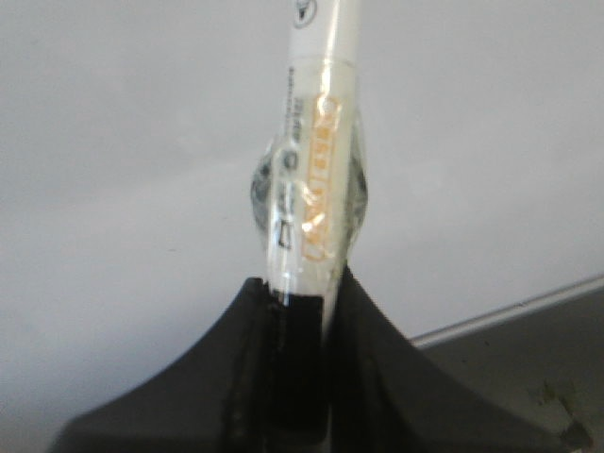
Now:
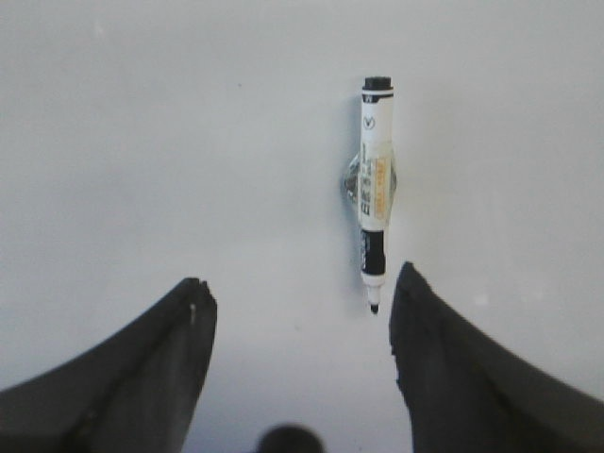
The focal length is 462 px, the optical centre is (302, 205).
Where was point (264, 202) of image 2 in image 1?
[103, 146]
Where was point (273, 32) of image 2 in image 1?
out of view
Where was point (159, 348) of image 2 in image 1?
on the gripper
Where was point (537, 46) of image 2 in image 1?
out of view
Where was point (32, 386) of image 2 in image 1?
on the gripper
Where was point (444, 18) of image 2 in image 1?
out of view
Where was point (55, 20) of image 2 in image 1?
out of view
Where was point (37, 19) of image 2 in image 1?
out of view
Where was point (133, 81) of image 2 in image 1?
out of view
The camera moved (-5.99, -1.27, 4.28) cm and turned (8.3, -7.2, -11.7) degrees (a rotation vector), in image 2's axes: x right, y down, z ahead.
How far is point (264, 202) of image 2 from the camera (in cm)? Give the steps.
In image 1: (103, 146)
Lens distortion: small
With the camera's turn undone = (103, 146) rotated by (-8.3, 7.2, 11.7) degrees = (179, 183)
Disparity in x = 179 - 264 = -85 px
Pixels from centre = 179 - 302 = -123 px
Depth = (focal length * move right - pixels from centre * move ahead) / disparity = (462 * (-5.99) - (-123) * 4.28) / (-85) = (-2767.38 - (-526.44)) / (-85) = -2240.94 / (-85) = 26.4 cm
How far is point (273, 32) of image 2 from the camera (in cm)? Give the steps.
In image 1: out of view, so can't triangulate
Depth by eye ≈ 23.2 cm
